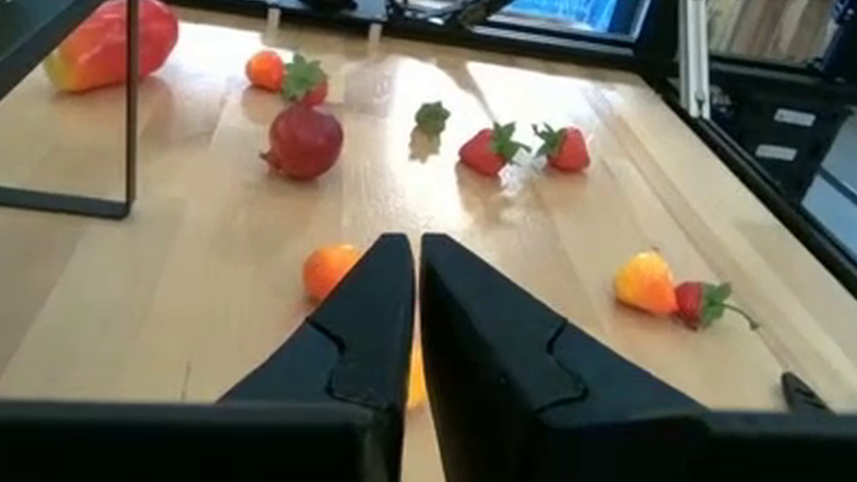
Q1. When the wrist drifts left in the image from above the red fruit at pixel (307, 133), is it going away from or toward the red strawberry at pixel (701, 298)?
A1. away from

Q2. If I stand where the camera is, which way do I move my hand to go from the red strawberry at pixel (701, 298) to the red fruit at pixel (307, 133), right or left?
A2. left

